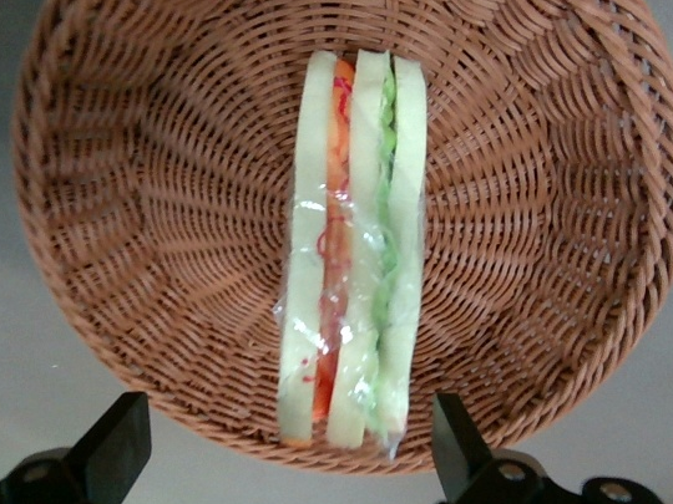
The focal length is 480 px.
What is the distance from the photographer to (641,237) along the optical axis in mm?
199

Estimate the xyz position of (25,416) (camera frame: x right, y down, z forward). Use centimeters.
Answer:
(-24.7, 13.0, 38.0)

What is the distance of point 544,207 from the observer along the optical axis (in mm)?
238

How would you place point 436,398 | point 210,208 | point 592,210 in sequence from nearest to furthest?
point 436,398 → point 592,210 → point 210,208

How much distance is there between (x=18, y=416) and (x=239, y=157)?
0.304 metres

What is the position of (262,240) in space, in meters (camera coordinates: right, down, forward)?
(-0.040, -0.006, 0.262)

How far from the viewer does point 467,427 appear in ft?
0.414

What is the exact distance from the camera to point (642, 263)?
199 mm

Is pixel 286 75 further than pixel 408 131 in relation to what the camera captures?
Yes

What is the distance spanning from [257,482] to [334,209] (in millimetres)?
293

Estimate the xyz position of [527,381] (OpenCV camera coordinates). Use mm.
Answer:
(98, 67, 250)

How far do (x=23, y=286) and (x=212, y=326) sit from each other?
0.445ft

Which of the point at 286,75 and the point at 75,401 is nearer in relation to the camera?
the point at 286,75

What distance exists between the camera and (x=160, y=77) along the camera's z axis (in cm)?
23.0

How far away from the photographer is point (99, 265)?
255 mm

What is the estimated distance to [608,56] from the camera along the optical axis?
0.169 m

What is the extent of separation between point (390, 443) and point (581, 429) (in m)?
0.193

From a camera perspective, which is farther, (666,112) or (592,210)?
(592,210)

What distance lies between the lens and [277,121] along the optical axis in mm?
232

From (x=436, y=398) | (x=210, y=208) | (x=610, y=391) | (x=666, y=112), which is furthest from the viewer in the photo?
(x=610, y=391)

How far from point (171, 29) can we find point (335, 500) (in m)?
0.353

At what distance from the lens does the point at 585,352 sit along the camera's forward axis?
0.228m

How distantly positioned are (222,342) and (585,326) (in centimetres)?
20.1
